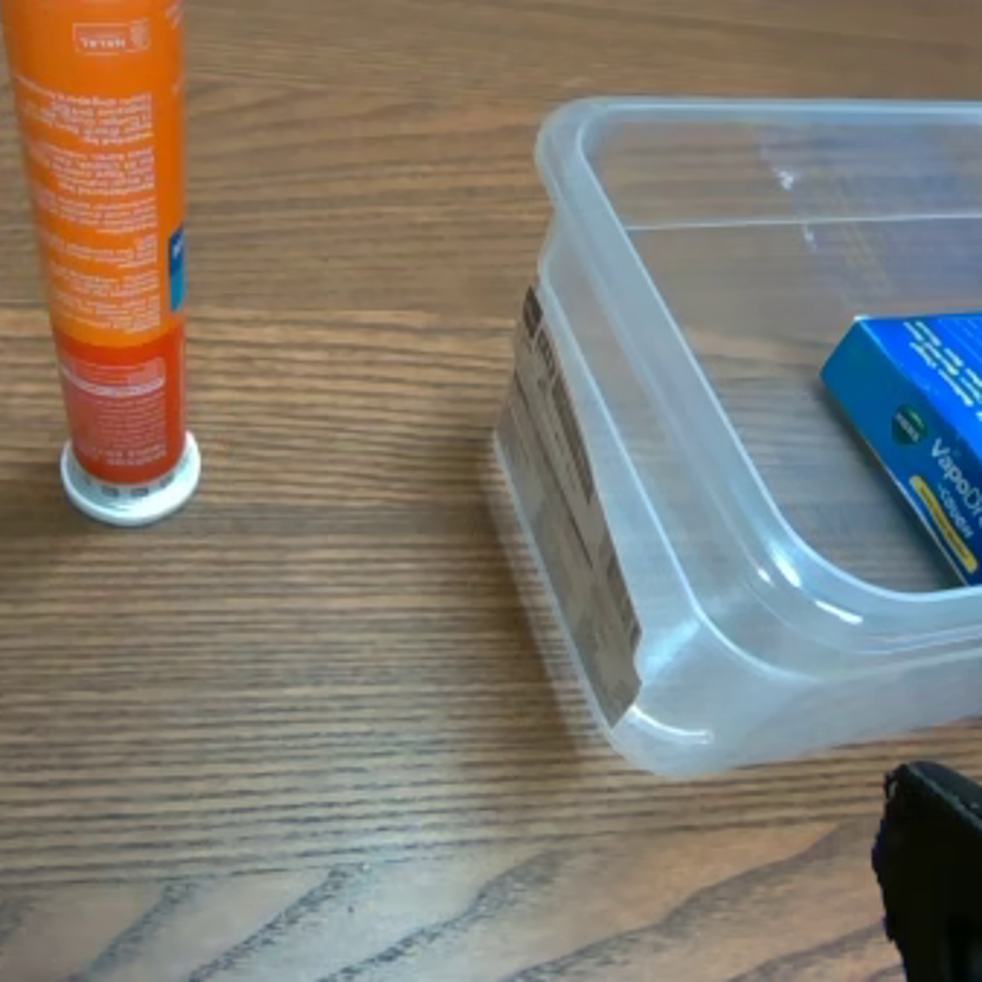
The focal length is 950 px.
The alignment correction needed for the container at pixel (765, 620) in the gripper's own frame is 58 mm to the right and 21 mm down.
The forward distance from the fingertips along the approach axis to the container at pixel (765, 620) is 60 mm.
